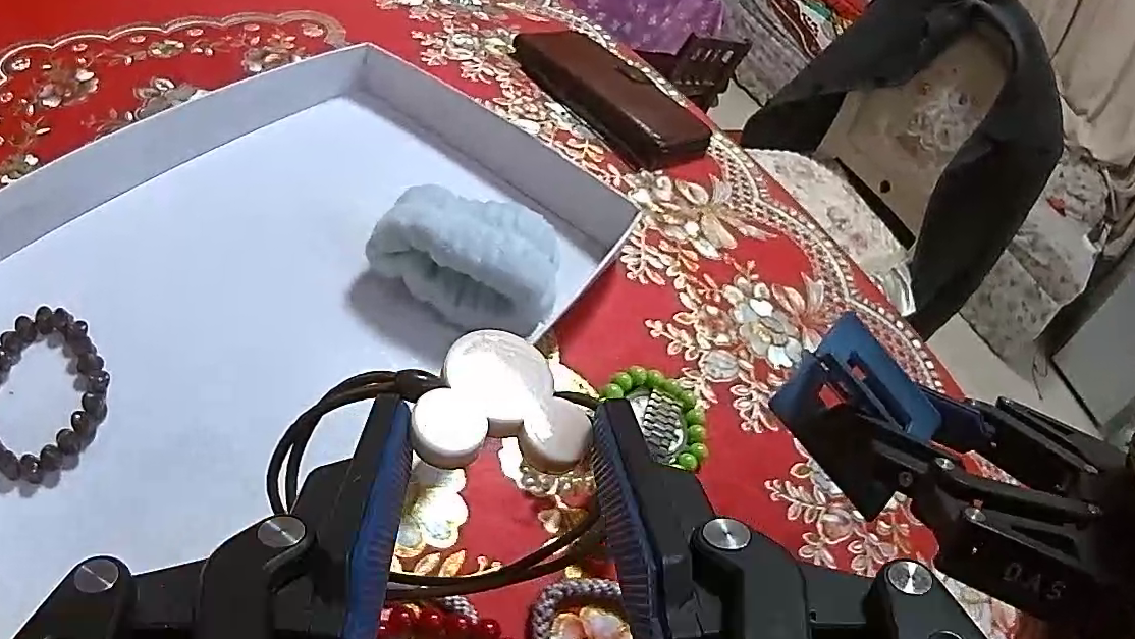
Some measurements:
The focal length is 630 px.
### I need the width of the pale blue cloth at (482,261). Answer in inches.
My estimate is 2.1 in.

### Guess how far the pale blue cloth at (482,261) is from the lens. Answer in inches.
10.0 in from the camera.

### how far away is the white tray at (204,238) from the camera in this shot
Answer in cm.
I'd estimate 27.3 cm.

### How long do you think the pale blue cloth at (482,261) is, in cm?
8.1 cm end to end.

